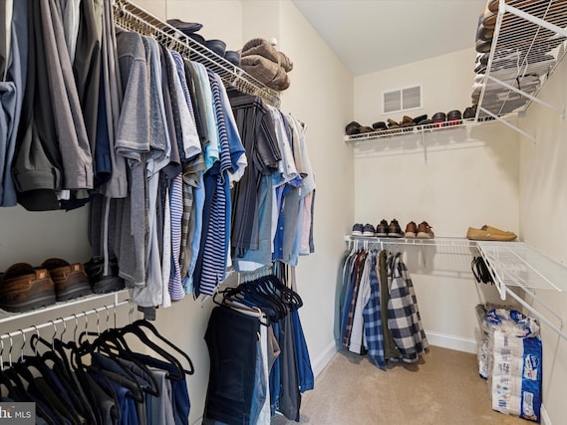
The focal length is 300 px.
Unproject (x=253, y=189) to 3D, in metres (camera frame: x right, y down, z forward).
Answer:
(-0.13, -0.10, 1.34)

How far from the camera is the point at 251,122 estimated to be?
4.31ft

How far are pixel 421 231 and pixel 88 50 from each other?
2531mm

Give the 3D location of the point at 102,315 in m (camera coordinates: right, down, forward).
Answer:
(-0.70, 0.40, 1.15)

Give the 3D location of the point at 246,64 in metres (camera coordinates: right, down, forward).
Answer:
(-0.20, -0.80, 1.59)

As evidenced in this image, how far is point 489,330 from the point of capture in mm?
2012

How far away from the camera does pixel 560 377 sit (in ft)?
4.62

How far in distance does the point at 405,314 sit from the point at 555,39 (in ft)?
6.30

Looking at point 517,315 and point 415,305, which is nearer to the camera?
point 517,315

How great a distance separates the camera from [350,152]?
9.90 ft

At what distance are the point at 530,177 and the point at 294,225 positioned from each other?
1.67 metres

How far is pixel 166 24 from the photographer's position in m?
1.06

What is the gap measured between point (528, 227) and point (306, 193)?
5.28 ft

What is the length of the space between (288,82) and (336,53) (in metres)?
1.25

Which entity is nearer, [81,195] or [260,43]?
[81,195]

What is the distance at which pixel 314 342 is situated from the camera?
230 centimetres

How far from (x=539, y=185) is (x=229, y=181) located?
6.06 feet

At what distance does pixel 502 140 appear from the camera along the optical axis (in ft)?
8.07

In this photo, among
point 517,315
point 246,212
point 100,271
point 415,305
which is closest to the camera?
point 100,271

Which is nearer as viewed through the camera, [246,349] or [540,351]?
[246,349]

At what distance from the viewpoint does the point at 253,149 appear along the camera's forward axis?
1307 mm

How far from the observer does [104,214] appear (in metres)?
0.90

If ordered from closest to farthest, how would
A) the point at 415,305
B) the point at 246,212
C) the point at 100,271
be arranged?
the point at 100,271 < the point at 246,212 < the point at 415,305
